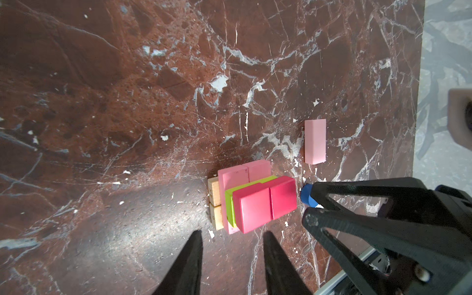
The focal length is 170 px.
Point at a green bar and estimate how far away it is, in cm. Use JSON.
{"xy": [230, 204], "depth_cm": 15.0}
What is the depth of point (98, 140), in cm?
13.5
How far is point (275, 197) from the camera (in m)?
0.150
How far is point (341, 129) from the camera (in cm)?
28.9
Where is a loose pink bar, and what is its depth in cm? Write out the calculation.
Position in the image: (315, 141)
Opposite edges: (304, 141), (326, 141)
Apparent size = 326 − 304 = 22 px
True size ≈ 3.3 cm
Depth = focal length × true size / apparent size = 170 × 3.3 / 22 = 25.5 cm
